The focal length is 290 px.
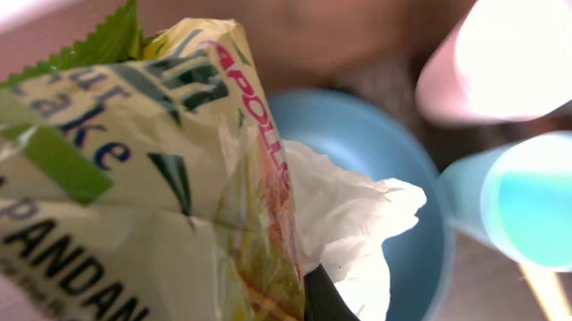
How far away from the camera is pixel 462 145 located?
0.826 feet

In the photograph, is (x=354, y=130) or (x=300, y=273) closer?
(x=300, y=273)

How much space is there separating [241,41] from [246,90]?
0.057 feet

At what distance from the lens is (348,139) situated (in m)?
0.232

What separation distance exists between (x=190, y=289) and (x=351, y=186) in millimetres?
80

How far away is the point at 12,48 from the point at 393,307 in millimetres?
390

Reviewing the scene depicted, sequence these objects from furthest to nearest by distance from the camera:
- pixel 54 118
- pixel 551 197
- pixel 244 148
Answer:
pixel 551 197 → pixel 244 148 → pixel 54 118

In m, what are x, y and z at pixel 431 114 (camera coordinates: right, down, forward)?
(0.123, -0.038, 0.244)

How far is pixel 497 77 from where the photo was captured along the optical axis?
172 mm

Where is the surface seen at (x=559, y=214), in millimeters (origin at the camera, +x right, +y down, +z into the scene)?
(175, 34, 183)

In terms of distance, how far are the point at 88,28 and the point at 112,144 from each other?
0.938 ft

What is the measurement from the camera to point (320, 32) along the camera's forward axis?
26.0 centimetres

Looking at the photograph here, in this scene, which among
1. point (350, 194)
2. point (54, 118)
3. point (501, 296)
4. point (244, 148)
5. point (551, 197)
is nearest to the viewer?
point (54, 118)

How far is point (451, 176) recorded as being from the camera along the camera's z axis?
0.219m

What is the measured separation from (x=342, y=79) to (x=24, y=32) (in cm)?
28.8

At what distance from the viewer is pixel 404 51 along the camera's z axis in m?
0.259

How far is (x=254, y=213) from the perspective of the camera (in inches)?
2.65

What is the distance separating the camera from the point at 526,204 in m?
0.203

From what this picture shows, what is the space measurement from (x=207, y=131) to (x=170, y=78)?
0.014 meters

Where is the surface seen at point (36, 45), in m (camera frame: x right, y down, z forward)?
(-0.224, -0.103, 0.263)

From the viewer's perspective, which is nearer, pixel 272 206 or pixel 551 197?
pixel 272 206

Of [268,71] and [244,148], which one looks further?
[268,71]

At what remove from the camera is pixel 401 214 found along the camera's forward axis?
11.3cm
